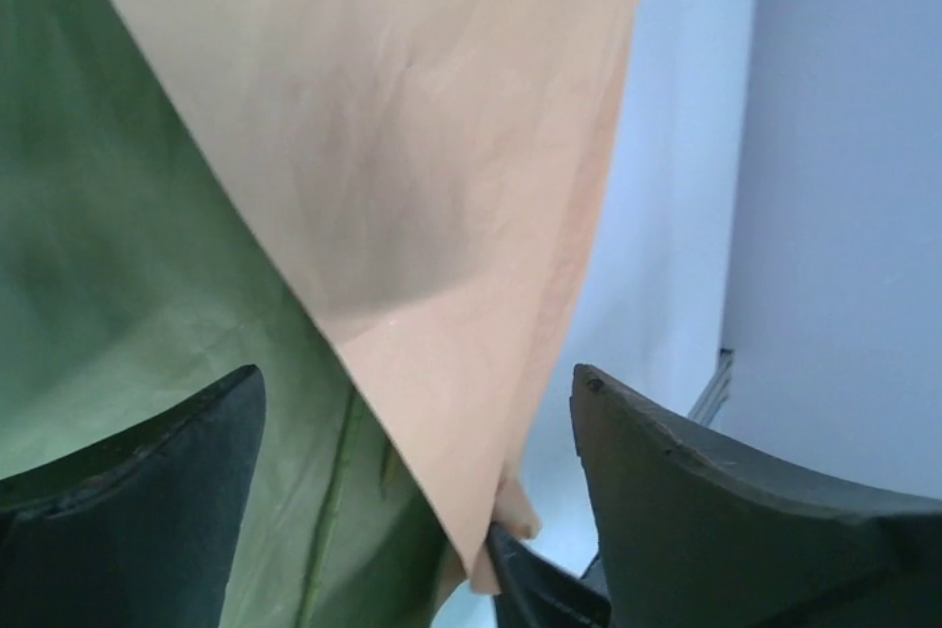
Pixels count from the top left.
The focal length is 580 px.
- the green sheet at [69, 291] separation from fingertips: 0.09m
